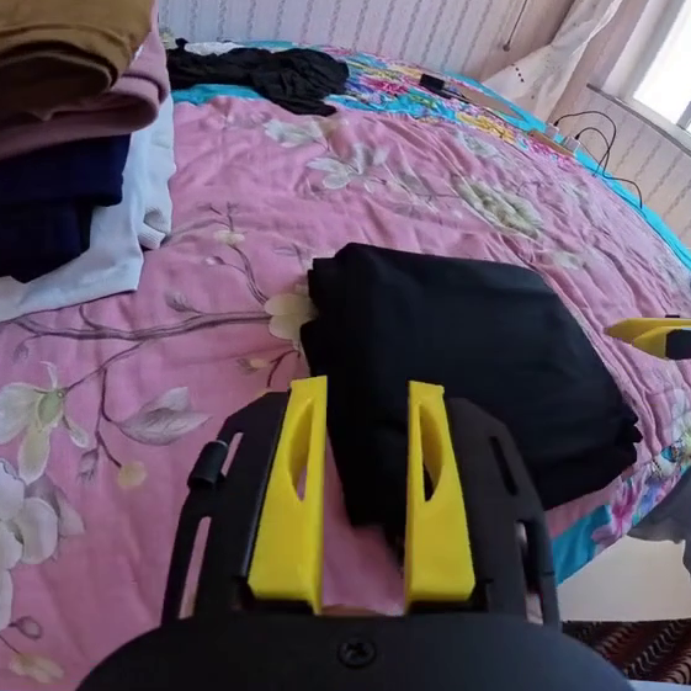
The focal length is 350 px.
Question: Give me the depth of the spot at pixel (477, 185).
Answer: 57.7 cm

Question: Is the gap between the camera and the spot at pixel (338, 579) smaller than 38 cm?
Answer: yes

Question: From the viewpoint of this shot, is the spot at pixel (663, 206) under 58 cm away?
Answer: no

